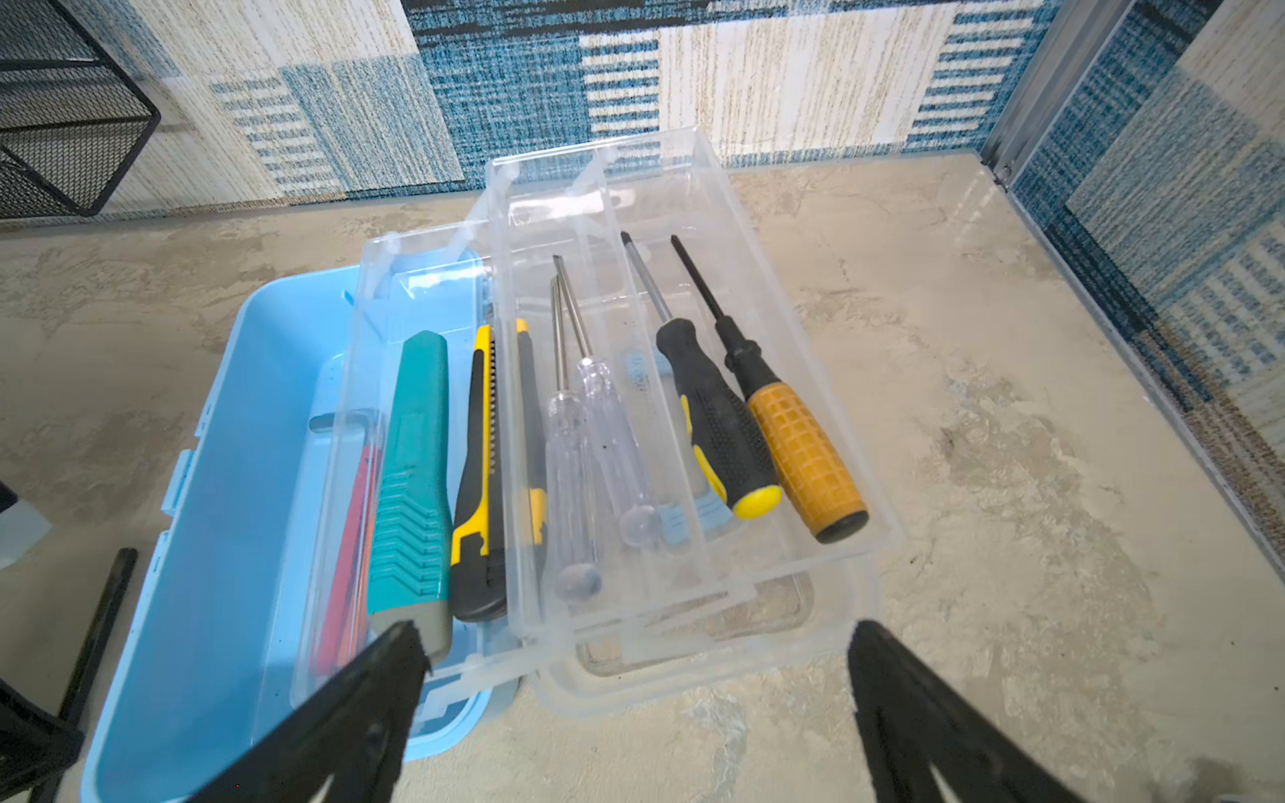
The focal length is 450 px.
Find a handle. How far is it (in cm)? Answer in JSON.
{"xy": [729, 444], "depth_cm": 15.6}
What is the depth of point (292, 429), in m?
0.300
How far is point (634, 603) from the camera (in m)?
0.147
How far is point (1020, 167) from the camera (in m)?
0.464
